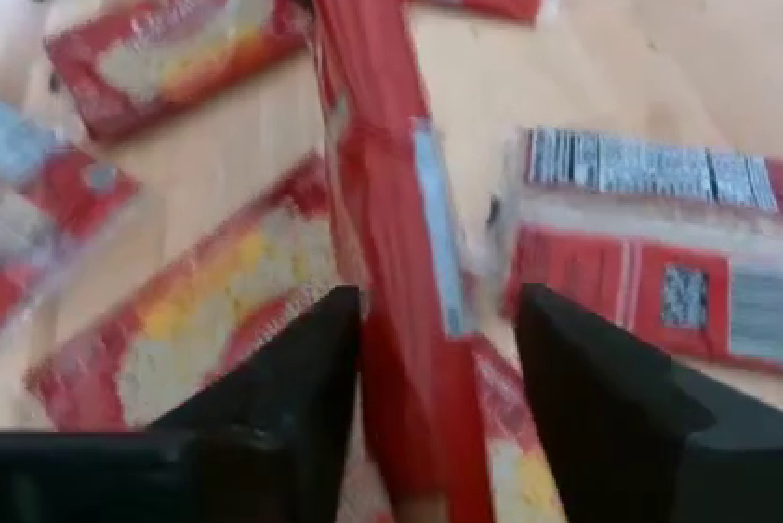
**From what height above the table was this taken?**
0.230 m

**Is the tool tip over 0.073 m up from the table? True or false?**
True

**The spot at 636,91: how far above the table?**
0.000 m

